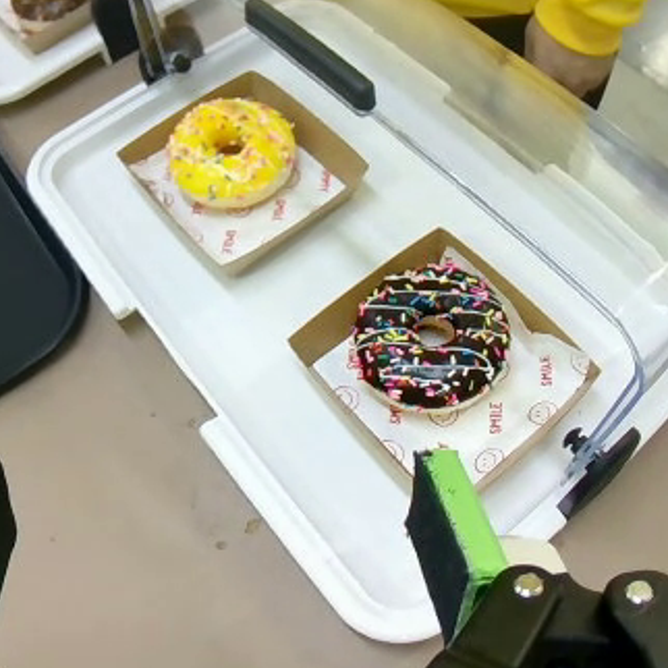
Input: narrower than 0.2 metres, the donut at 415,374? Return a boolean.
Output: true
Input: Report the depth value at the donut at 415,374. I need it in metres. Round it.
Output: 0.42 metres
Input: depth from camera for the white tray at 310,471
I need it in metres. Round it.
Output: 0.42 metres
